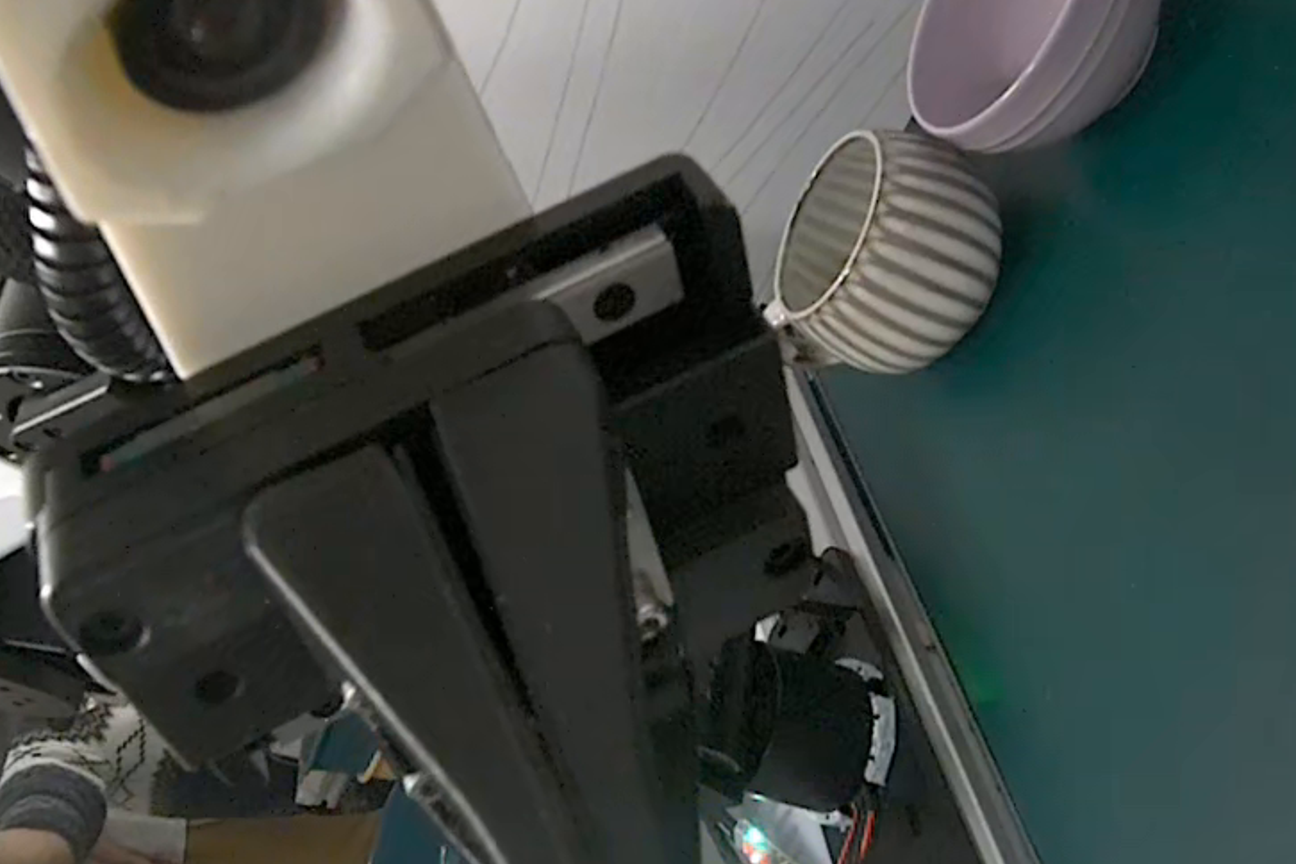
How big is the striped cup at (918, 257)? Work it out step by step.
Physical span ~ 10.2 cm
Opposite edges: (786, 231), (997, 273)
Span in pixels = sqrt((997 - 786)**2 + (273 - 231)**2) = 215 px
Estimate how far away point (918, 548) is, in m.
0.533
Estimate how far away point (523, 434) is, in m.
0.131
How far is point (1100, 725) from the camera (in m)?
0.416
